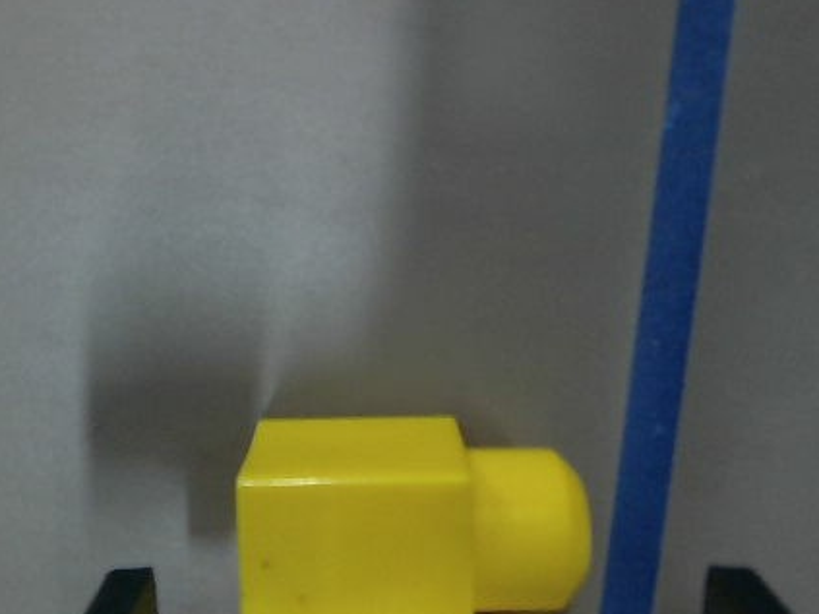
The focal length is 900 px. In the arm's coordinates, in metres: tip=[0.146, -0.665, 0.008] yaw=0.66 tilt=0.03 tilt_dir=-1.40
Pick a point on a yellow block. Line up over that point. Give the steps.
Yellow block: pixel (382, 585)
Going straight down, the gripper lands at: (436, 580)
Gap right in the image ≈ -0.009 m
Gap up in the image ≈ 0.008 m
Image right, in the arm's axes = (cos(yaw), sin(yaw)) = (cos(0.66), sin(0.66)) = (0.790, 0.613)
Image up, in the arm's axes = (-sin(yaw), cos(yaw)) = (-0.613, 0.790)
Move = gap right × image right + gap up × image up = -0.009 × (0.790, 0.613) + 0.008 × (-0.613, 0.790) = (-0.012, 0.001) m
Target = tip + move = (0.146, -0.665) + (-0.012, 0.001) = (0.134, -0.664) m
Length of the move = √((-0.012)² + 0.001²) = 0.012 m
Lined up to begin with (within 0.02 m)? 0.012 < 0.02, so yes
